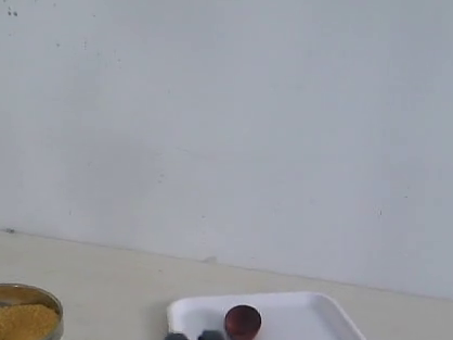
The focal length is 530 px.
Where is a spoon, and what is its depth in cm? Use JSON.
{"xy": [241, 320], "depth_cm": 57.7}
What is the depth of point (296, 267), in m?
0.71
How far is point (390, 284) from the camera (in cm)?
67.9
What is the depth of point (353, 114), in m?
0.61
